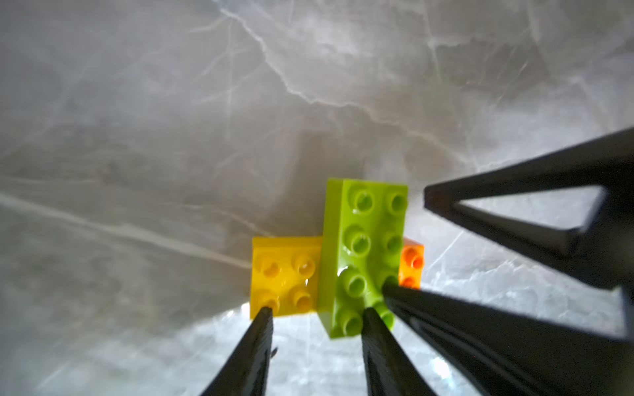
Query: Roughly how far is point [285, 346] from point [409, 161] in the actual scene, in m? A rough figure will do. Number only.
Result: 0.13
Query: Camera-to-point [399, 196] range, in m? A rough figure will do. Number only.
Result: 0.09
Query: Taking 0.2 meters as the threshold, is point [247, 78] beyond it from the camera? Reply YES or NO.
Result: NO.
Query: How far away from the viewer does point [238, 298] sit, in m? A rough figure will do. Number only.
Result: 0.12
Query: If I'm looking through this camera, how far away is point [295, 204], in m? A rough figure will do. Number only.
Result: 0.12
Query: Could you check which is nearer to the camera, point [53, 20] or point [285, 346]?
Result: point [53, 20]
Query: What is the Euclidean distance between point [295, 204] and point [247, 78], in m? A rough figure will do. Number only.
Result: 0.06
Query: Range to point [409, 161], in m? A rough figure will do. Number only.
Result: 0.14
